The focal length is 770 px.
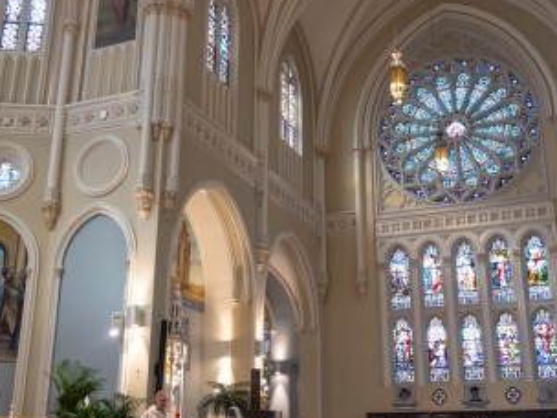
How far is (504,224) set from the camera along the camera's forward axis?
849 inches

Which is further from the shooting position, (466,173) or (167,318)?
(466,173)

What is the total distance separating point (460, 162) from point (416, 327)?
512 centimetres

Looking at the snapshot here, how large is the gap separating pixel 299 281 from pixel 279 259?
0.99 meters

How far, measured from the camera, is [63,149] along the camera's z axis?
16052 millimetres

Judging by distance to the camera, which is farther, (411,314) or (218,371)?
(411,314)

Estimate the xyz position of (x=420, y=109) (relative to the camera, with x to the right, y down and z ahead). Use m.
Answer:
(4.43, -3.13, 23.94)

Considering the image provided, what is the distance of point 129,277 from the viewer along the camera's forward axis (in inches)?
577

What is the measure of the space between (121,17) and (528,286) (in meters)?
12.8

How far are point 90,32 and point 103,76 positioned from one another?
124 centimetres

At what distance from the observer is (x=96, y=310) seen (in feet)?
48.8

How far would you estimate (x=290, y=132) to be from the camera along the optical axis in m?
22.2

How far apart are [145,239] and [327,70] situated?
36.9ft

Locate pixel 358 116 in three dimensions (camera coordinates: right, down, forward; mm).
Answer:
(2504, -2916, 24091)

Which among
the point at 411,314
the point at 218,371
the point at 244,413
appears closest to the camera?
the point at 244,413

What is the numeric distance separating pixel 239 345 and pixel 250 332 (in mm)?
378

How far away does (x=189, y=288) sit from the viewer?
18408 millimetres

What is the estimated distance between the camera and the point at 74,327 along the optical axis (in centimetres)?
1489

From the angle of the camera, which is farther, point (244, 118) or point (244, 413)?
point (244, 118)

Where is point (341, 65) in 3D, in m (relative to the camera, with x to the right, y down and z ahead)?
(2.00, -4.56, 24.20)

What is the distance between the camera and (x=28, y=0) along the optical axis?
17.3 m

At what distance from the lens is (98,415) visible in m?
12.8

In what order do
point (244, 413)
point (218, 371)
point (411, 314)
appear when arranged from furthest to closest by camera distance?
point (411, 314)
point (218, 371)
point (244, 413)
